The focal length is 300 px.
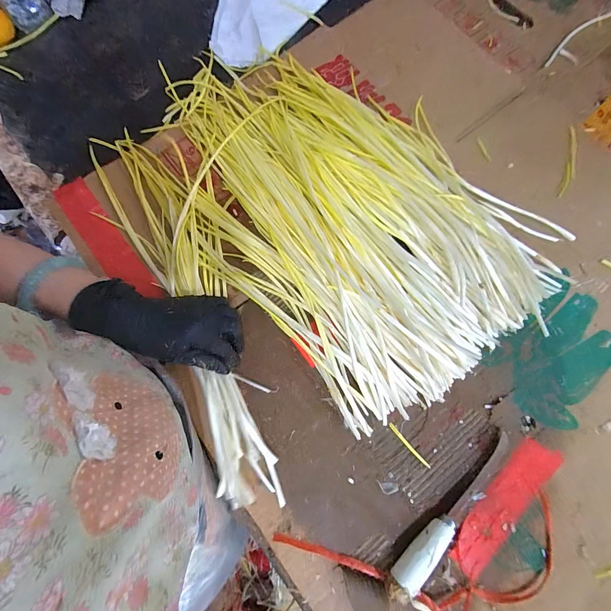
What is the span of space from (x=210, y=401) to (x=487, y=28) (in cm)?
68.9

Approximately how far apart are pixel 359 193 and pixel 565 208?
0.28m

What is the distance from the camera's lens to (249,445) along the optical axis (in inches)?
13.21

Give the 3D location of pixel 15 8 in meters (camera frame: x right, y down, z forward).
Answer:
(-0.494, -0.505, 0.509)

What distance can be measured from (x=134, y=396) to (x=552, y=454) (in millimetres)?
453

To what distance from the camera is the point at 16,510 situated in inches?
5.20

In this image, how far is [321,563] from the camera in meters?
0.32

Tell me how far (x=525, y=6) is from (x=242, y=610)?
57.90 inches

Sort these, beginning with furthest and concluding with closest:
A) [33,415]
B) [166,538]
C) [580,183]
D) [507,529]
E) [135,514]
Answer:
[580,183]
[507,529]
[166,538]
[135,514]
[33,415]

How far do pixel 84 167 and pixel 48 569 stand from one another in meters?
0.49

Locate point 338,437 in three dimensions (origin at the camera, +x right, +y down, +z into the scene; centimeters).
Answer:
(3.8, 15.4, 35.0)

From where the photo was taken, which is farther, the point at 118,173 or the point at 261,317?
the point at 118,173

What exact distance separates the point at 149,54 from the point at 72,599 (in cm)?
67.3

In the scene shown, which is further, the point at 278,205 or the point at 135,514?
the point at 278,205

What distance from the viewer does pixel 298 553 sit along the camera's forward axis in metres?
0.32

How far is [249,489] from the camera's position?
32.9 centimetres

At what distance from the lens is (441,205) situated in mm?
385

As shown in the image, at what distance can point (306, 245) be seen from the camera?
0.38m

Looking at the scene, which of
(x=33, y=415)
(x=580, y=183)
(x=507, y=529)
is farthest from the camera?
(x=580, y=183)

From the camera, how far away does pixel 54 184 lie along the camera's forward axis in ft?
1.45

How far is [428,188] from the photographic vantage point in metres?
0.39

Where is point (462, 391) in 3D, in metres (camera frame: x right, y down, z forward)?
(0.190, 0.103, 0.361)
